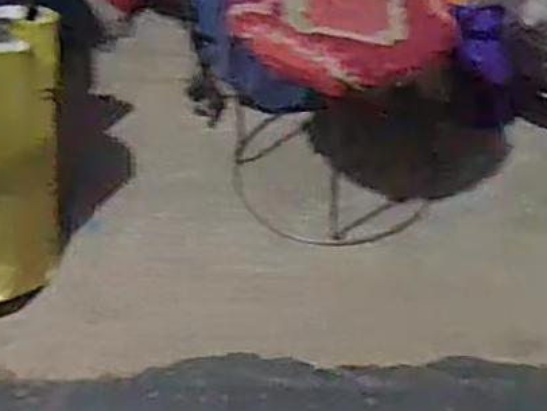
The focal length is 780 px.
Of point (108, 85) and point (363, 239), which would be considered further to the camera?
point (108, 85)

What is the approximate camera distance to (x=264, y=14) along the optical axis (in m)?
0.863

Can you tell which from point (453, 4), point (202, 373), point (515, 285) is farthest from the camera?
point (453, 4)

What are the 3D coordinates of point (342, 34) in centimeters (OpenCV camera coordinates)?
(7.6, -18.2, 85.1)

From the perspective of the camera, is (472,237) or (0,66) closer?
(0,66)

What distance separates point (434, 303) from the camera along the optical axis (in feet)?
3.062

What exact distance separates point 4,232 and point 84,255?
0.109 m

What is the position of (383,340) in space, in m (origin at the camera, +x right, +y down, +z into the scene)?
(0.132, 0.162, 0.925)

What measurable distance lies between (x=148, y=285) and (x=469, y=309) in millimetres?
388

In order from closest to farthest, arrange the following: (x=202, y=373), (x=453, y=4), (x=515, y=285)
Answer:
(x=202, y=373)
(x=515, y=285)
(x=453, y=4)

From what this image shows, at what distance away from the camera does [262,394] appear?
0.806 metres

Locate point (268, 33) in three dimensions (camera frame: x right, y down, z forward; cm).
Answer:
(-0.3, -17.9, 83.8)

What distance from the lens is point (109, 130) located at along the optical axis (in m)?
1.095

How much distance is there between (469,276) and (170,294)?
1.196ft

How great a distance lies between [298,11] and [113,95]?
0.362m

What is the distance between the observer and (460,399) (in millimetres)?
797

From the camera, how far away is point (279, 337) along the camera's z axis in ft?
3.087

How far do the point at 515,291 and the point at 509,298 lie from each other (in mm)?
11

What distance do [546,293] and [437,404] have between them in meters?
0.234

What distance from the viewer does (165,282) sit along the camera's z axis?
95.8 cm

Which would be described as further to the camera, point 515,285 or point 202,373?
point 515,285

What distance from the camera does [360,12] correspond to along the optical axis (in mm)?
869

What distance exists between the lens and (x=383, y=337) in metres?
0.926
